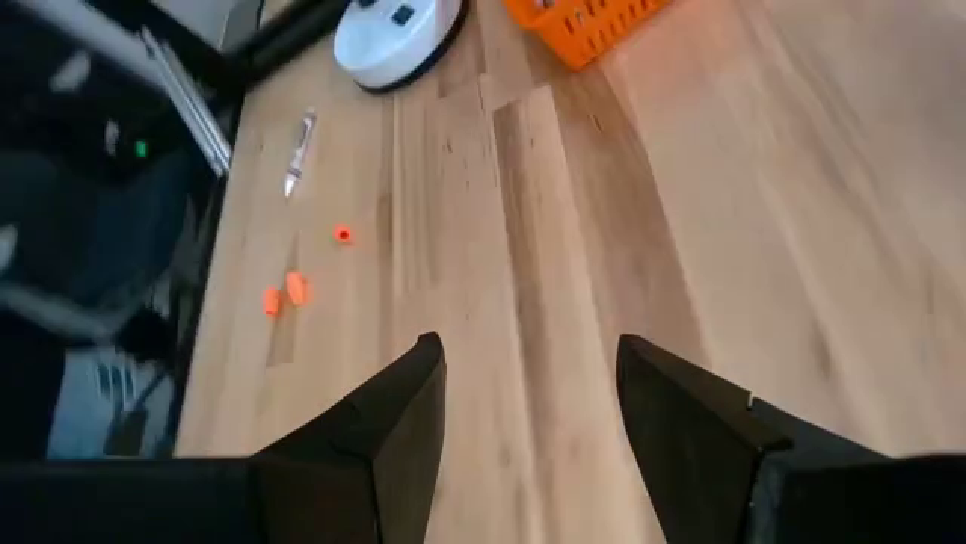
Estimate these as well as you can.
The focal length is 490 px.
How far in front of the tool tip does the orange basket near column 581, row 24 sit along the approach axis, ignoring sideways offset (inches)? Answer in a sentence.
The gripper's remaining advance to be level with the orange basket near column 581, row 24 is 8.2in.
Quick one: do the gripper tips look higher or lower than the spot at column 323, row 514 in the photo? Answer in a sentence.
The gripper tips are higher in the photo.
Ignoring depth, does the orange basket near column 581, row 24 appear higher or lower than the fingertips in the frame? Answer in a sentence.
The orange basket near column 581, row 24 is higher in the frame.
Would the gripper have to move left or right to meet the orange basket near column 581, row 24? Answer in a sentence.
To center on the orange basket near column 581, row 24, the arm must translate right.
